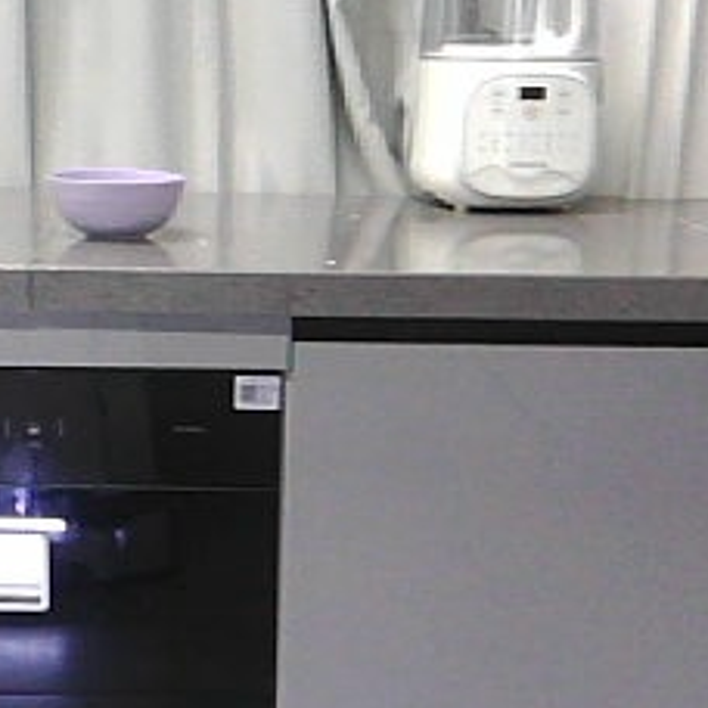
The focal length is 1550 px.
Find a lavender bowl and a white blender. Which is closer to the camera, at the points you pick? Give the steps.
Lavender bowl: pixel (100, 200), depth ≈ 144.8 cm
White blender: pixel (507, 69), depth ≈ 170.7 cm
Depths: 144.8 < 170.7
Answer: lavender bowl
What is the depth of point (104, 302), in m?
1.33
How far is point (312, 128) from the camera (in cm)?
192.1
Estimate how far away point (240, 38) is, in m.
1.91
